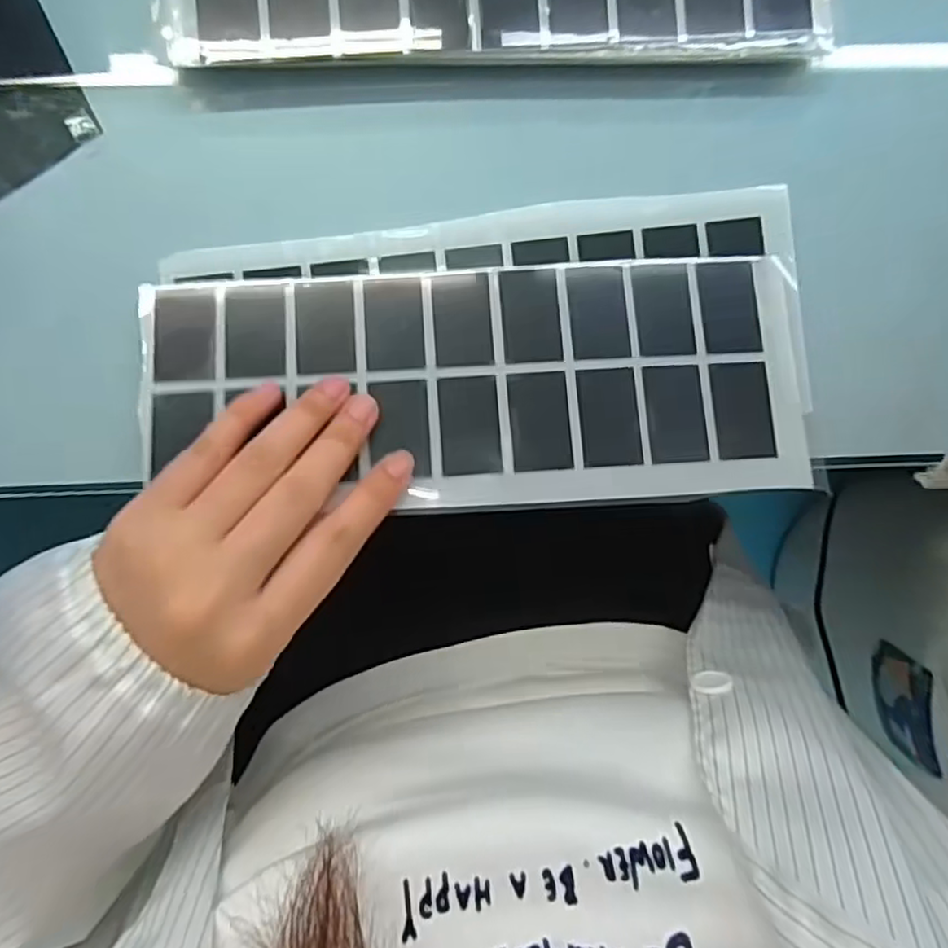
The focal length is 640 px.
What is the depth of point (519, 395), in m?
0.265
